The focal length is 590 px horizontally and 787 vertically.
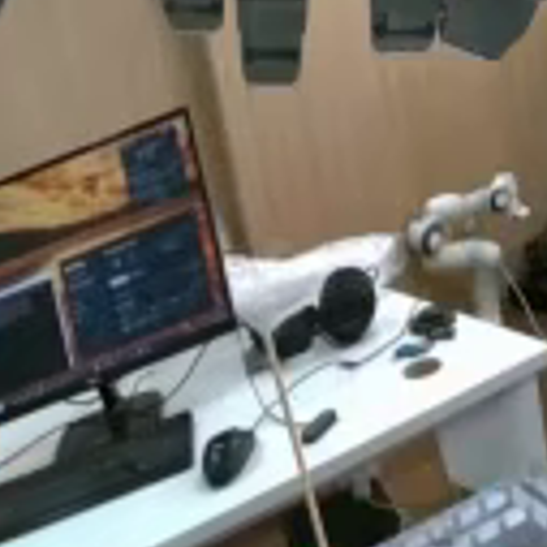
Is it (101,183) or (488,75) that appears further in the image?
(488,75)

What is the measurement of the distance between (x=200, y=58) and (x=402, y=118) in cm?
98.8

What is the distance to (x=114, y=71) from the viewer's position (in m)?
2.663

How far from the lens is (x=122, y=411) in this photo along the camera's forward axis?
3.583 feet

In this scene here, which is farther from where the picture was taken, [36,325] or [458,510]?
[36,325]

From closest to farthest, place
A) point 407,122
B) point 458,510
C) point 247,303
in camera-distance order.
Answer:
point 458,510, point 247,303, point 407,122

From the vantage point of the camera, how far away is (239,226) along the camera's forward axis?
2.758m

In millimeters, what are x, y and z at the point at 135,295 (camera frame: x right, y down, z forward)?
(-249, 29, 1053)

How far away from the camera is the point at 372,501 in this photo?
46.54 inches

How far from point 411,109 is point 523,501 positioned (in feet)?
8.341

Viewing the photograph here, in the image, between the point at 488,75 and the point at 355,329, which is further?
the point at 488,75

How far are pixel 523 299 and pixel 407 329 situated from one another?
89.26 inches

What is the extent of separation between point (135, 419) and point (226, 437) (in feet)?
0.967

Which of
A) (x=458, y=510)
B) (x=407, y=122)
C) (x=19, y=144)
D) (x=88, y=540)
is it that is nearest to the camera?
(x=458, y=510)

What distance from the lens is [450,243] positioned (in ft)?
9.110

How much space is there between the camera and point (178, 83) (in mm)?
2746

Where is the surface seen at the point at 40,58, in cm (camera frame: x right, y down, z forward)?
(-104.6, -73.1, 257.4)

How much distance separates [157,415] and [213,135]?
1891 millimetres

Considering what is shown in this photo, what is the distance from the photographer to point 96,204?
104.9cm

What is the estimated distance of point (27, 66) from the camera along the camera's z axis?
8.406ft

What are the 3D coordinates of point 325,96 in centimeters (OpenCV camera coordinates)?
(23.5, -61.2, 273.4)

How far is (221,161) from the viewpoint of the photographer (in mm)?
2798

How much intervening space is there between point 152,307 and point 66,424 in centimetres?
28.9
